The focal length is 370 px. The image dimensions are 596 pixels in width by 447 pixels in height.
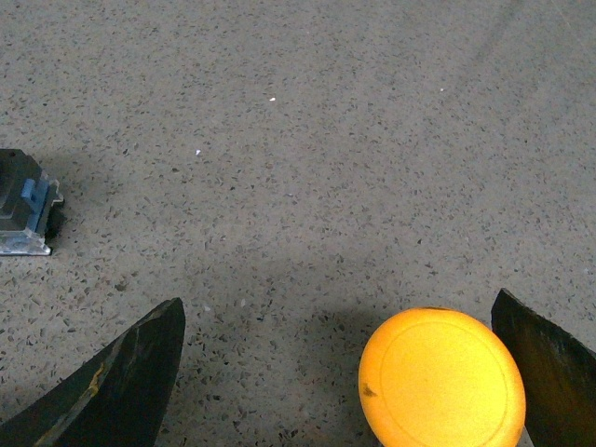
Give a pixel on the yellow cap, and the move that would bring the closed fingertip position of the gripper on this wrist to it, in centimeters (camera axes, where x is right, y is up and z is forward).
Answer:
(442, 377), offset (2.1, -1.3, -2.3)

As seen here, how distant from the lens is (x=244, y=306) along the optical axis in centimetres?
16.1

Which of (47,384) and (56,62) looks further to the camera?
(56,62)

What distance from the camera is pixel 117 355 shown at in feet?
0.244

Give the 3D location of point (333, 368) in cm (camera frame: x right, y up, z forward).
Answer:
(1.5, -5.8, 15.4)

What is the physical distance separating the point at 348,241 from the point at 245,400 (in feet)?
0.287

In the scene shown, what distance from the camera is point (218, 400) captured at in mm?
141

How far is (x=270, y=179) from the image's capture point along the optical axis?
7.82 inches

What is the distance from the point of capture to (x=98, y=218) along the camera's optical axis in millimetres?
169

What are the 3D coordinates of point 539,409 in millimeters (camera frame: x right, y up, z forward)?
(53, -40, 81)

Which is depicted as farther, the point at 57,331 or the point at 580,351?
the point at 57,331

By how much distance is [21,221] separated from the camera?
136 millimetres

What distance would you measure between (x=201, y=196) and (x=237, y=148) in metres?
0.038

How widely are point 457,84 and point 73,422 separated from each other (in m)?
0.300

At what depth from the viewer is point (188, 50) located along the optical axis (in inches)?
9.51

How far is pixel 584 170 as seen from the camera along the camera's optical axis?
0.245 meters

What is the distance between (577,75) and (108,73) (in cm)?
36.3

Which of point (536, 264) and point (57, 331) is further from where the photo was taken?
point (536, 264)
